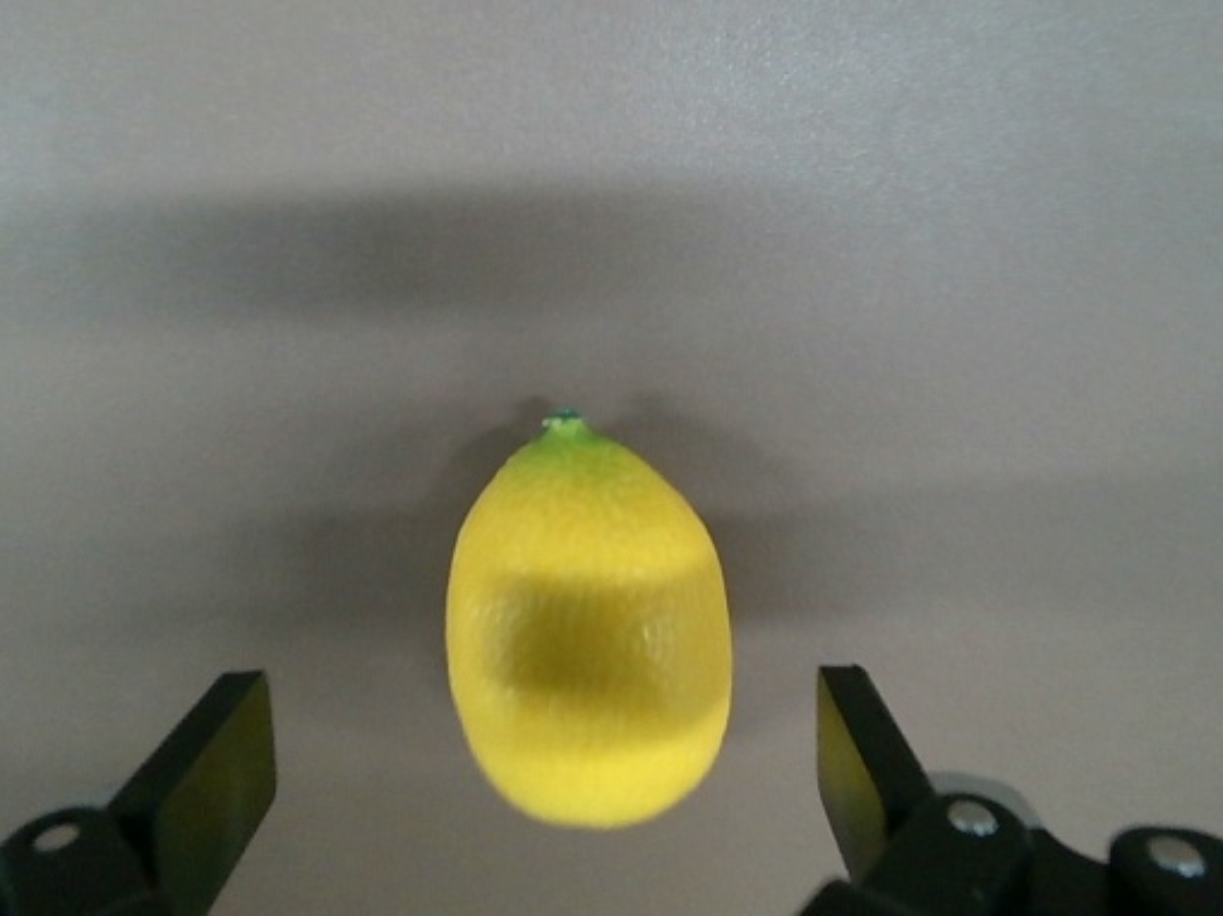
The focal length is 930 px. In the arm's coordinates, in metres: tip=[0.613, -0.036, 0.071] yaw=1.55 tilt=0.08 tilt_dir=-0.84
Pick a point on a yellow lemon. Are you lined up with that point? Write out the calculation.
Yellow lemon: at (588, 629)
Spot straight below the gripper: (555, 639)
Gap right in the picture ≈ 0.007 m
Gap up in the picture ≈ 0.002 m
Picture right, in the arm's axes = (cos(yaw), sin(yaw)) = (cos(1.55), sin(1.55)) = (0.021, 1.000)
Picture up, in the arm's axes = (-sin(yaw), cos(yaw)) = (-1.000, 0.021)
Move = gap right × picture right + gap up × picture up = 0.007 × (0.021, 1.000) + 0.002 × (-1.000, 0.021) = (-0.002, 0.007) m
New position = tip + move = (0.613, -0.036) + (-0.002, 0.007) = (0.611, -0.029) m
Distance to move = √((-0.002)² + 0.007²) = 0.007 m
Lined up (within 0.02 m)? 0.007 < 0.02, so yes
